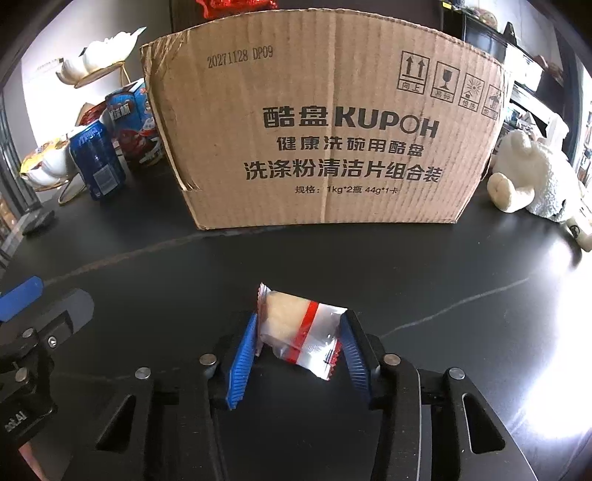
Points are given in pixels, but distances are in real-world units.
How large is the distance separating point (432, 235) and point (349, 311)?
0.375 ft

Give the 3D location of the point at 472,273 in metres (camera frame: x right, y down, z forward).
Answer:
(0.139, 0.015, 0.144)

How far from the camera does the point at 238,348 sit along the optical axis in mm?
80

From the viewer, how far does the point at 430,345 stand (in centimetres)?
11.4

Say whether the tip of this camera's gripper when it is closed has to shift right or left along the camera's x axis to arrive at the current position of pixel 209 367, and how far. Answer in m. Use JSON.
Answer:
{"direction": "left", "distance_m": 0.033}

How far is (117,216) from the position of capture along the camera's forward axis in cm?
20.5

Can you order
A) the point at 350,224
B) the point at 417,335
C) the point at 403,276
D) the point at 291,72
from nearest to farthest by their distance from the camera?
the point at 291,72 → the point at 417,335 → the point at 403,276 → the point at 350,224

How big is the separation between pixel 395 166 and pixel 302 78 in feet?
0.262

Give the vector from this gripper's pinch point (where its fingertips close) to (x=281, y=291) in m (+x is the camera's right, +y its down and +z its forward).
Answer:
(-0.013, -0.013, 0.013)

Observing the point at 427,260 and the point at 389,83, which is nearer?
the point at 389,83

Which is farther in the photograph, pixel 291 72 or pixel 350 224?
pixel 350 224

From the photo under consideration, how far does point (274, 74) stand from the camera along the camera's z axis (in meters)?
0.085

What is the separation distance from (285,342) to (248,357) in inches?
1.10

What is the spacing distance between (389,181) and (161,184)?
253 millimetres

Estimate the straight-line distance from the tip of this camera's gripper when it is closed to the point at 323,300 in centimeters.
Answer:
1.8

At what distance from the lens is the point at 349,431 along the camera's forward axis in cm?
8.8

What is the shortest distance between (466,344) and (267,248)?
0.511 ft

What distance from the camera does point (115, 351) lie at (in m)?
0.111

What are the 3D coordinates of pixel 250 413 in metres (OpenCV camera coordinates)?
(-0.025, 0.083, 0.096)

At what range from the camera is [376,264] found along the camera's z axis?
153 mm

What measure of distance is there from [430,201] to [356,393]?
0.476 feet

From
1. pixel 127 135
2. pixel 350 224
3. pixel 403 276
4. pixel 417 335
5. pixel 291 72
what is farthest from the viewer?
pixel 127 135

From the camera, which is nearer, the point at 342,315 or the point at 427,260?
the point at 342,315

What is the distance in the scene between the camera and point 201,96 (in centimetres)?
9.0

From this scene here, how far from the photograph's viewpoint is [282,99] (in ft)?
0.318

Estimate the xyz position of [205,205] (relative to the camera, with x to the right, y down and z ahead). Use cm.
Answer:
(-6.9, -3.6, 15.3)

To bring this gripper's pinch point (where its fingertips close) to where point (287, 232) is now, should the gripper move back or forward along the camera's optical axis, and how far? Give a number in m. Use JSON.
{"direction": "forward", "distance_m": 0.045}
